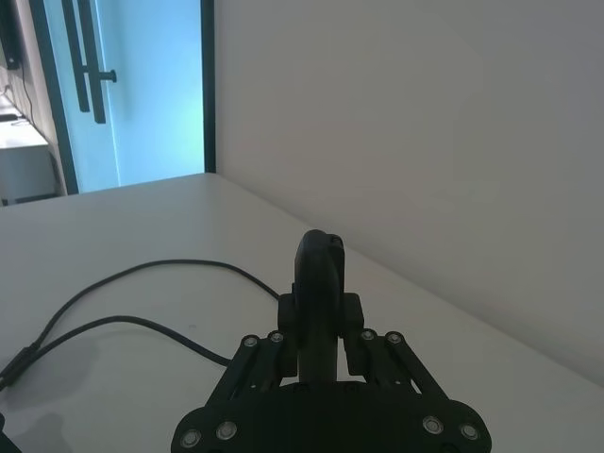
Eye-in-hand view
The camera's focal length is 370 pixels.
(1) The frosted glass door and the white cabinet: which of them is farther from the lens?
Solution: That would be the white cabinet.
